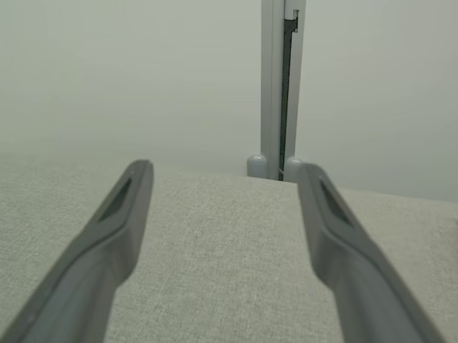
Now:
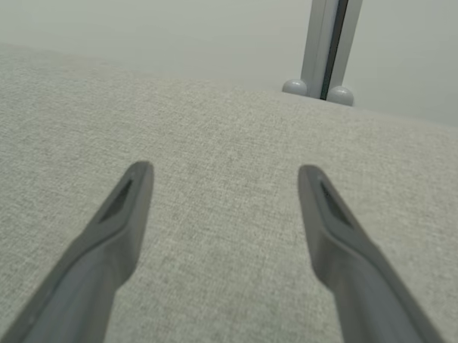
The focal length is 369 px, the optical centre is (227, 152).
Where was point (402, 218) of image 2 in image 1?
[306, 266]
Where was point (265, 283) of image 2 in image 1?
[217, 315]
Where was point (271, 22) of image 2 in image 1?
[231, 111]
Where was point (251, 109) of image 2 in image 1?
[211, 196]
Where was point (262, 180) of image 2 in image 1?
[217, 250]
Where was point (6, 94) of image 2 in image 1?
[32, 202]
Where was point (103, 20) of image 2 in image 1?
[92, 118]
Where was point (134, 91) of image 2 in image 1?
hidden
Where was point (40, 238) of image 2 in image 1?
hidden
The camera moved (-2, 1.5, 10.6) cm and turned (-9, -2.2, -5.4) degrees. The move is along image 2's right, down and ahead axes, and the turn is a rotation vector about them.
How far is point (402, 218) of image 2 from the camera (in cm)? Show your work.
In image 1: (306, 266)
Lens distortion: small
With the camera's turn undone = (306, 266) rotated by (9, 2.2, 5.4) degrees = (310, 213)
Shift in x = 310 - 402 = -92 px
Pixels from centre = 310 - 227 = 83 px
Depth = (focal length × move right - pixels from centre × move ahead) / shift = (369 × (-2) - 83 × 10.6) / (-92) = (-738 - 879.8) / (-92) = -1617.8 / (-92) = 17.6 cm
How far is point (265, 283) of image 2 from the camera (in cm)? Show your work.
In image 1: (217, 315)
Lens distortion: small
With the camera's turn undone = (217, 315) rotated by (9, 2.2, 5.4) degrees = (220, 249)
Shift in x = 220 - 265 = -45 px
Pixels from centre = 220 - 227 = -7 px
Depth = (focal length × move right - pixels from centre × move ahead) / shift = (369 × (-2) - (-7) × 10.6) / (-45) = (-738 - (-74.2)) / (-45) = -663.8 / (-45) = 14.8 cm
